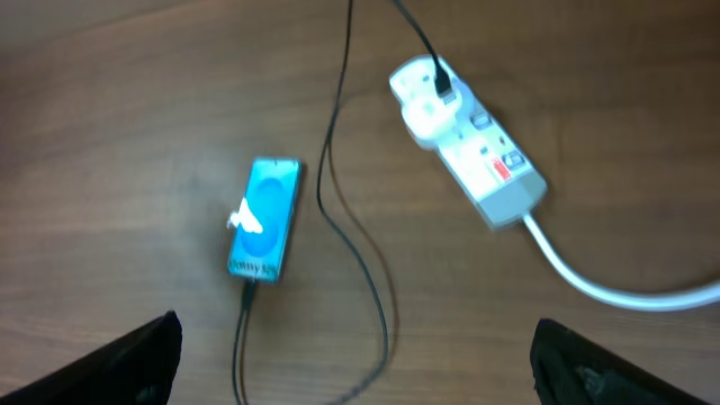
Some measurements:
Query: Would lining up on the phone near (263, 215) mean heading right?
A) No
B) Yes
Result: A
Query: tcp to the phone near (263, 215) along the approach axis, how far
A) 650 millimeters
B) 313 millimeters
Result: B
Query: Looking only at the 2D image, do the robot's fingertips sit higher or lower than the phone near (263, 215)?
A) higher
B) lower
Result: B
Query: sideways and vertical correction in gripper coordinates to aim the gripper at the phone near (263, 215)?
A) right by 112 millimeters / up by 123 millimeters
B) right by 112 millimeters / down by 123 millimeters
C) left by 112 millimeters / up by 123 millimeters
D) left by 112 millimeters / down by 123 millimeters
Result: D
